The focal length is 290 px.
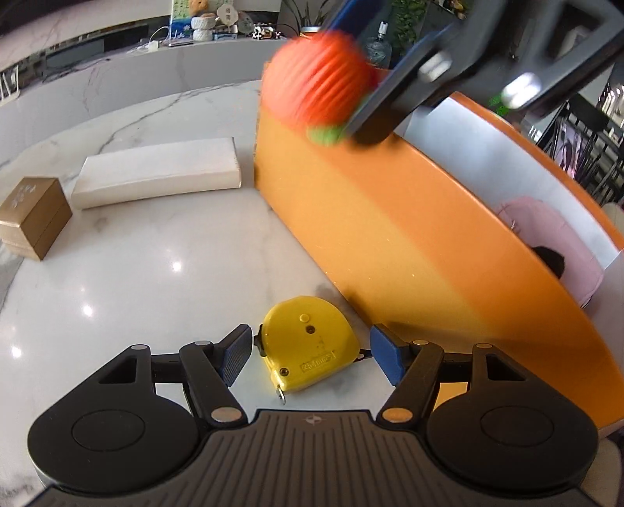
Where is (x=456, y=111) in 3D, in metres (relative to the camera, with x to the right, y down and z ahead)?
(0.152, -0.154, 0.251)

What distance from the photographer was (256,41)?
128.6 centimetres

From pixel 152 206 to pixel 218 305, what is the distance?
111 millimetres

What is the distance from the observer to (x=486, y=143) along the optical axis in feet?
0.786

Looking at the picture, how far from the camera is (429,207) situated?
0.112 metres

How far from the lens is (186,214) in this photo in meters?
0.213

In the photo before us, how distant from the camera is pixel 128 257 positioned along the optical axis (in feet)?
0.583

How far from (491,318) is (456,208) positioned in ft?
0.155

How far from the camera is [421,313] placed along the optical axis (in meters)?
0.136

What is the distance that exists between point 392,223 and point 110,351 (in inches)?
6.81

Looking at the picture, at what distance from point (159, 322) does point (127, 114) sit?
0.339 meters

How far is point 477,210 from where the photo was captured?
0.305 ft

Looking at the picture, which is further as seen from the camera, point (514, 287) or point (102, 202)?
point (102, 202)

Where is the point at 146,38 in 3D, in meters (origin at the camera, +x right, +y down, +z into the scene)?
(-0.934, -1.230, 1.072)

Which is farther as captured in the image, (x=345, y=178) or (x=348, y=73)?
(x=345, y=178)

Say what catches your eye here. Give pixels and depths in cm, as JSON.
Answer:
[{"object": "orange bin", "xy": [390, 218], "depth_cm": 13.4}, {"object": "yellow tape measure", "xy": [308, 343], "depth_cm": 13.4}, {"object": "white box", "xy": [156, 172], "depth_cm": 20.0}, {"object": "marble table", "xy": [129, 281], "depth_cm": 16.7}]

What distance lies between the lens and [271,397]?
0.142 meters

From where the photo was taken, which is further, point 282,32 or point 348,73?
point 282,32
